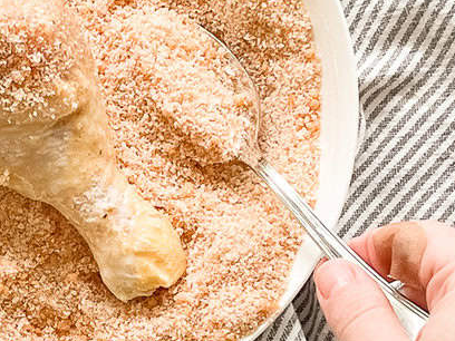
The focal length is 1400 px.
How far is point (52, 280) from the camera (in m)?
0.480
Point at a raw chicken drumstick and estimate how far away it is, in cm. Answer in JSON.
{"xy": [27, 113], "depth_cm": 44.3}
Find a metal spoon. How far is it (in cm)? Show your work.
Position in the image: (302, 206)
Edge pixels: (201, 27), (412, 337)
Span in the image = sqrt((412 - 201)^2 + (337 - 27)^2) = 375 px
Actual span ≈ 12.7 cm
Depth = focal length * actual span / span in the image = 1400 * 12.7 / 375 = 47.4 cm
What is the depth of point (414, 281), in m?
0.462
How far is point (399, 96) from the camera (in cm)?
50.9
